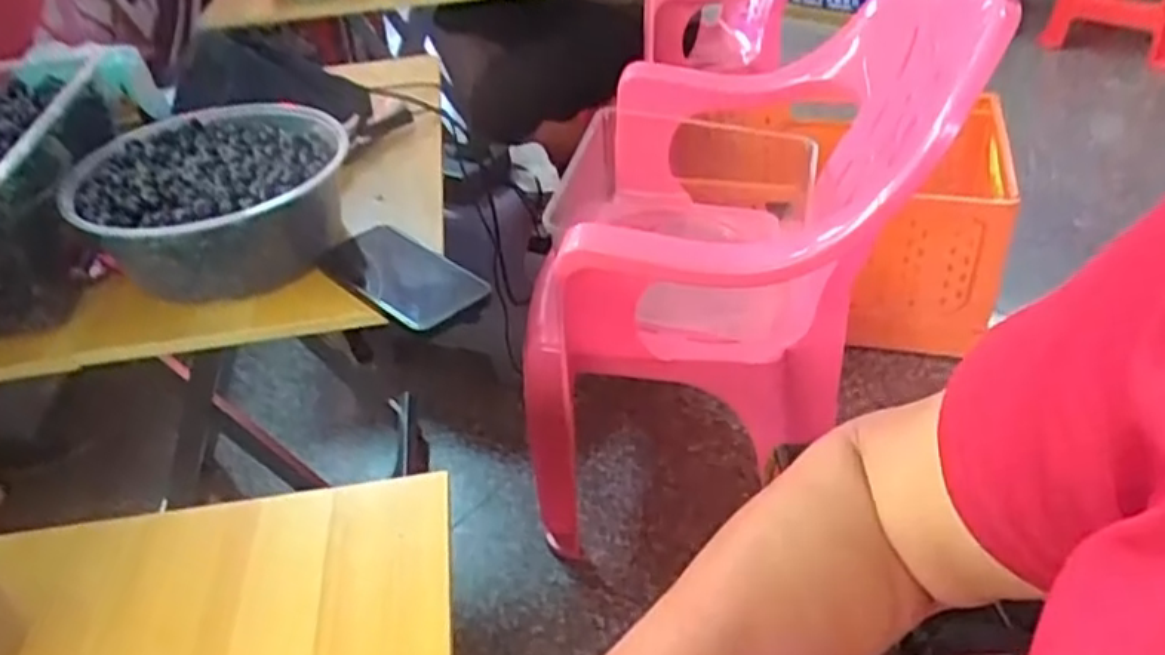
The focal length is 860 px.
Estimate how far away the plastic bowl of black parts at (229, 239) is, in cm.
79.7
